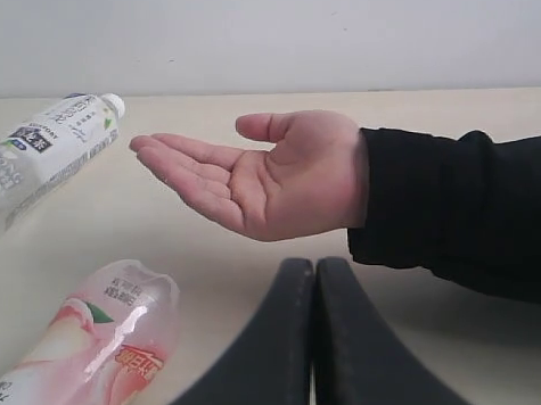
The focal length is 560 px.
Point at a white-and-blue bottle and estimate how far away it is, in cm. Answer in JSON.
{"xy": [34, 159], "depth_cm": 45.5}
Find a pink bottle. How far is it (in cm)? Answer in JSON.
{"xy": [80, 353], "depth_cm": 26.4}
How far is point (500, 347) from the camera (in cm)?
35.5
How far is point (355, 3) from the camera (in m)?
0.624
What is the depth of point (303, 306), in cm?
9.4
